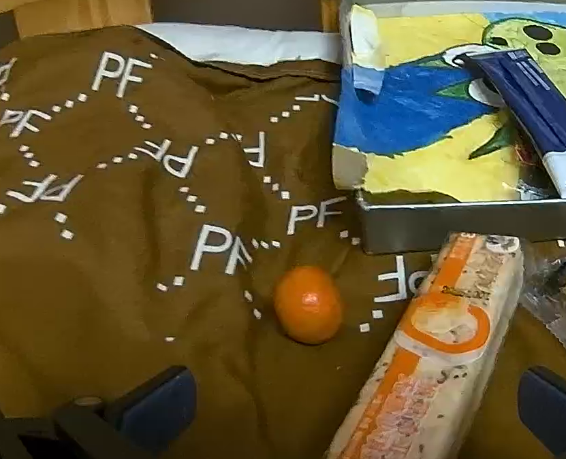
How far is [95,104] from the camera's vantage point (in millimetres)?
289

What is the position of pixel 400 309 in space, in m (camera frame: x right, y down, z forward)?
(0.053, 0.036, 0.224)

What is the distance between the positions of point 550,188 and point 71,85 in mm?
291

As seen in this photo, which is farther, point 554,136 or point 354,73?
point 354,73

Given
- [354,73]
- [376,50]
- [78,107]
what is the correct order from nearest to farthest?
[78,107], [354,73], [376,50]

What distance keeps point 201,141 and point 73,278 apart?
4.86 inches

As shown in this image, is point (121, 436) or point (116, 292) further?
point (116, 292)

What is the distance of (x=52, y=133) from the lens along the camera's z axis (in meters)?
0.27

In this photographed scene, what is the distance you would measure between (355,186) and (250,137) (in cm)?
12.5

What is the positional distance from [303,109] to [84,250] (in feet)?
0.60

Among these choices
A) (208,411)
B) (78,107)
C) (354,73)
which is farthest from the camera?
(354,73)

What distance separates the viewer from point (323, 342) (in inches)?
8.52

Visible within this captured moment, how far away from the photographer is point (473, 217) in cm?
22.0

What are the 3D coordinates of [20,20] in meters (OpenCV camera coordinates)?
(-0.231, -0.177, 0.365)

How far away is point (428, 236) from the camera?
23.3cm

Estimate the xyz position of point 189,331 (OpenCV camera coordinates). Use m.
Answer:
(-0.041, 0.043, 0.212)

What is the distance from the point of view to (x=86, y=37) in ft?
1.03

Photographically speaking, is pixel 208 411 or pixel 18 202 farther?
pixel 18 202

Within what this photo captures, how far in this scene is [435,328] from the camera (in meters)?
0.17

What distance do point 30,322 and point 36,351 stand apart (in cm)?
1.3

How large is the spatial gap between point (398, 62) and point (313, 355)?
0.24m

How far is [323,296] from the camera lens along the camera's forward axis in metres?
0.21

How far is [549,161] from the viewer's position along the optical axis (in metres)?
0.24
